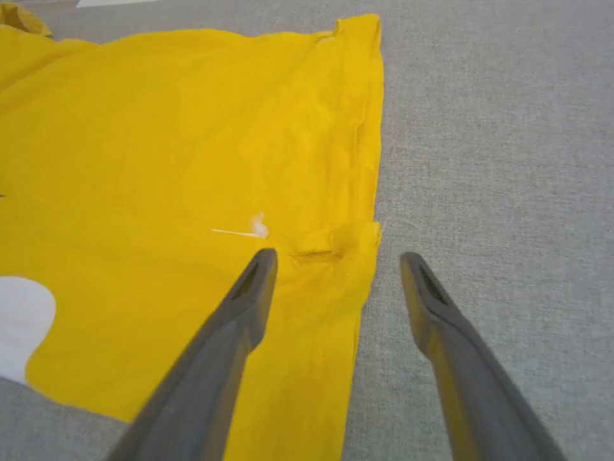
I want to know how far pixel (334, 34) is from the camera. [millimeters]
196 mm
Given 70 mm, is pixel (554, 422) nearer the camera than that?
no
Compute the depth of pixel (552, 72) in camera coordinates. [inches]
6.9 in
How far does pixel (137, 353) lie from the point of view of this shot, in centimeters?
14.5 cm
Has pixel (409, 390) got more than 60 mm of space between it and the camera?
yes
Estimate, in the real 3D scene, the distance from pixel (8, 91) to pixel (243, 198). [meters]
0.192 m
